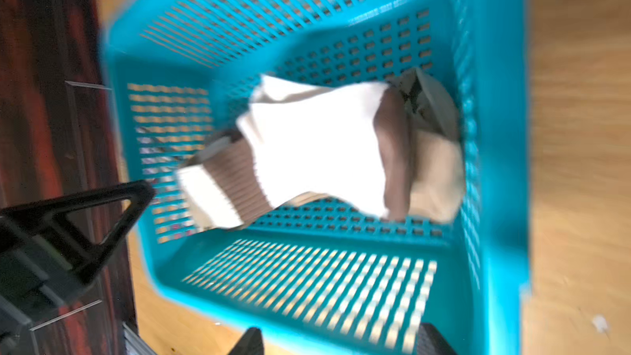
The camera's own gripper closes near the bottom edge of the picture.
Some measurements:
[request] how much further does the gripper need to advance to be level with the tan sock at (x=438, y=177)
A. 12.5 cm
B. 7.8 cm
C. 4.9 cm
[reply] B
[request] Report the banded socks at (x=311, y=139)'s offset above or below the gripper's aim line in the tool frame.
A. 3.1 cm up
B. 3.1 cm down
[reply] A
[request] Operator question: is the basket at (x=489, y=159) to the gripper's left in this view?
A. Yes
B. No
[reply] B
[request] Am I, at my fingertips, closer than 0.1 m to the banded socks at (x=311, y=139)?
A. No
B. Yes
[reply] A
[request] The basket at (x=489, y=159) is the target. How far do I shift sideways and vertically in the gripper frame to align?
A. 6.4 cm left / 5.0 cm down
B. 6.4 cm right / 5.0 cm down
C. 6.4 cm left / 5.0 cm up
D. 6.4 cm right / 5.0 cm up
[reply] D
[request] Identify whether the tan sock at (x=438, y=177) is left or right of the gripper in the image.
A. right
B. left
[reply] A
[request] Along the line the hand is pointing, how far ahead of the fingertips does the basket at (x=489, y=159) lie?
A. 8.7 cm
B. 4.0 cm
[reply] B
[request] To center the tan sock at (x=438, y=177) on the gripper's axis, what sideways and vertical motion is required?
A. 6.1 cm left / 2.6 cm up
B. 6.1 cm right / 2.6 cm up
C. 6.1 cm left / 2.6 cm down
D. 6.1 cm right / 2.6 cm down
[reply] B
